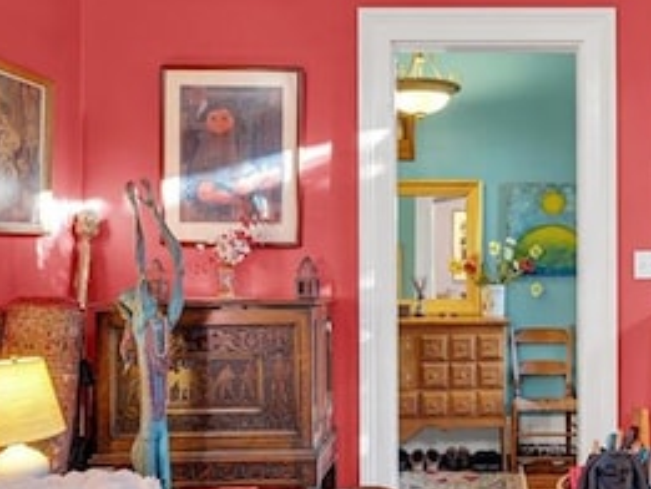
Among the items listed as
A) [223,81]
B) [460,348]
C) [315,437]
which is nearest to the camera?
[315,437]

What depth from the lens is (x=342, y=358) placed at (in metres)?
3.54

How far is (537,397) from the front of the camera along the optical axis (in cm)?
517

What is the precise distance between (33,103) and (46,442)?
1.27 meters

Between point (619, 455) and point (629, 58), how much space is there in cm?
164

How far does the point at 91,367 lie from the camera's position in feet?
11.1

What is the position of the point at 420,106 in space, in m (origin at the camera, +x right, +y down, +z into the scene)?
(0.55, -0.78, 4.73)

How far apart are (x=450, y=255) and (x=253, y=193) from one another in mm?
2097

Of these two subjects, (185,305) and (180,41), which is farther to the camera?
(180,41)

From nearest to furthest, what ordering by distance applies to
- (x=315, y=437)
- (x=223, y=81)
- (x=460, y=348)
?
(x=315, y=437) → (x=223, y=81) → (x=460, y=348)

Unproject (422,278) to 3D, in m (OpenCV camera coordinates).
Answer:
(0.64, 0.22, 5.37)

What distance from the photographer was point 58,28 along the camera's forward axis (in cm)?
360

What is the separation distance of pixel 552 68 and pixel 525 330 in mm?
1716

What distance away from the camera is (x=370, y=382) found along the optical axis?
3.50 meters

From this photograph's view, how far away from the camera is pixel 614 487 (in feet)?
9.07

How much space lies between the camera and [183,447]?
311 cm

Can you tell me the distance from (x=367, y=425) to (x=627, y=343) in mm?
1147

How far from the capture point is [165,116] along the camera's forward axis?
3678 millimetres

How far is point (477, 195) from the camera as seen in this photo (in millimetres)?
5346

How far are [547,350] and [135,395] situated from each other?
9.72 ft

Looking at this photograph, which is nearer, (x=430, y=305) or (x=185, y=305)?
(x=185, y=305)

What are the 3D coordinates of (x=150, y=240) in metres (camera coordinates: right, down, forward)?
(-0.70, -0.01, 3.66)
